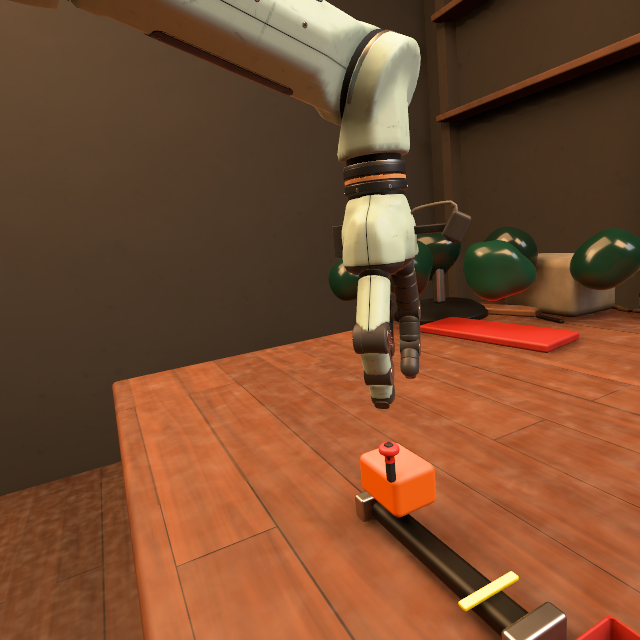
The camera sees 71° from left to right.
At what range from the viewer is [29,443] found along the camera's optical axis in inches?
92.79

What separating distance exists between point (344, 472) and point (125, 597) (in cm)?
133.2

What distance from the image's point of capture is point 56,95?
7.274ft

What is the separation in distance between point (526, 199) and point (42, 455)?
307.6 cm

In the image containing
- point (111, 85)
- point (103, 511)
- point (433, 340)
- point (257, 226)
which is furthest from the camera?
point (257, 226)

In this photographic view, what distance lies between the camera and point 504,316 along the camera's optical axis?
64.48 inches

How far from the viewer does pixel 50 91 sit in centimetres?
220.4

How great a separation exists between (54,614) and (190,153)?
7.215 feet

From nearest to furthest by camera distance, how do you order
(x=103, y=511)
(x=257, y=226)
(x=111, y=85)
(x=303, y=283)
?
1. (x=103, y=511)
2. (x=111, y=85)
3. (x=257, y=226)
4. (x=303, y=283)

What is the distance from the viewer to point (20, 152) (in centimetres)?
218.2

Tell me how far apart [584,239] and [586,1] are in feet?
3.731

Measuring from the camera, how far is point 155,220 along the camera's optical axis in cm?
249.3

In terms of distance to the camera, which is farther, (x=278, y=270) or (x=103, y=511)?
(x=278, y=270)

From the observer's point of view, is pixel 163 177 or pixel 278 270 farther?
pixel 278 270

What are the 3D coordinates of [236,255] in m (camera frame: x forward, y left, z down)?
(2.722, 0.509, -0.393)

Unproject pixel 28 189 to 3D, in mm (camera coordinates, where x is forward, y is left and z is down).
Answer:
(2215, 1447, -648)

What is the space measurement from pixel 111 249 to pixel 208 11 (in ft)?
7.784

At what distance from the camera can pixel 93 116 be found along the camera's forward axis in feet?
7.541

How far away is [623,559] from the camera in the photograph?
0.472 meters

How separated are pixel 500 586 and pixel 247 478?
1.335 feet

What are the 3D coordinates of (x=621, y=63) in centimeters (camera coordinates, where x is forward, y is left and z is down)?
(206.8, -139.7, -118.9)

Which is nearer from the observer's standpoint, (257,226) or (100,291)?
(100,291)

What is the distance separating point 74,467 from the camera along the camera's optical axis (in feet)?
8.099
